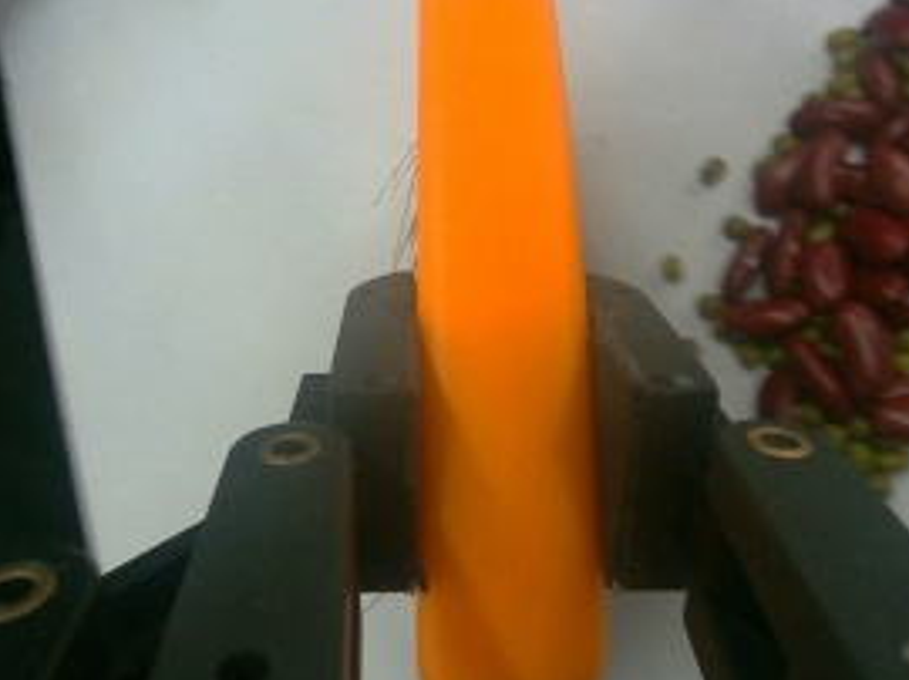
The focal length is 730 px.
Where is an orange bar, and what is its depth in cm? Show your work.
Location: (510, 520)
Endpoints: (422, 338), (587, 338)
Size in pixels = 587 - 422 = 165 px
Actual size ~ 2.0 cm
Distance from the camera = focal length * actual size / size in pixels = 730 * 2.0 / 165 = 8.8 cm
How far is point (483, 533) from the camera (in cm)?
8.6
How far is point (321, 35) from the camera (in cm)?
22.9
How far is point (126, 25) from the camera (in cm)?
29.8
